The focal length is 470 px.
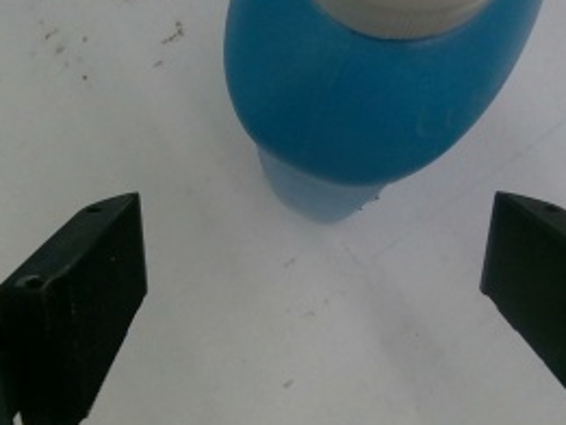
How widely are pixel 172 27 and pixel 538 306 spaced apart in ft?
0.733

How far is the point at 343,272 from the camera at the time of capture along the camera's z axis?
23.7cm

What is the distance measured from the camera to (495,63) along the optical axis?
7.5 centimetres

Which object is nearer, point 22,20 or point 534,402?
point 534,402

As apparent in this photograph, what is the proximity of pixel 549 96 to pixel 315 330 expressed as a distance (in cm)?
16.5

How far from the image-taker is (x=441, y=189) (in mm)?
236

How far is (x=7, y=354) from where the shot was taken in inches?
2.66

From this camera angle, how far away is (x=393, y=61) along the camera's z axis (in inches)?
2.73

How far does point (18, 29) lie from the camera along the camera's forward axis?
0.824ft

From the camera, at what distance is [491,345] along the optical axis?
23.1 centimetres

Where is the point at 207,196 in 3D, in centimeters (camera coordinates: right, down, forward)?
(-3.9, -0.8, 24.2)

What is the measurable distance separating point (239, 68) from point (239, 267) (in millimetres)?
166

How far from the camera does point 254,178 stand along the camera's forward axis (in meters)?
0.241

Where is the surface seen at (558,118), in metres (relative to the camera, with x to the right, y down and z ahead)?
(0.137, -0.047, 0.235)

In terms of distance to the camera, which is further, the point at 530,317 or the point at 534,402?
the point at 534,402

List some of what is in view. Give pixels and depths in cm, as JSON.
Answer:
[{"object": "bottle", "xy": [376, 87], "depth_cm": 7.2}]

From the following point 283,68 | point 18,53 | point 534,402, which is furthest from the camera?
point 18,53

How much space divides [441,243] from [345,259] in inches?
1.87
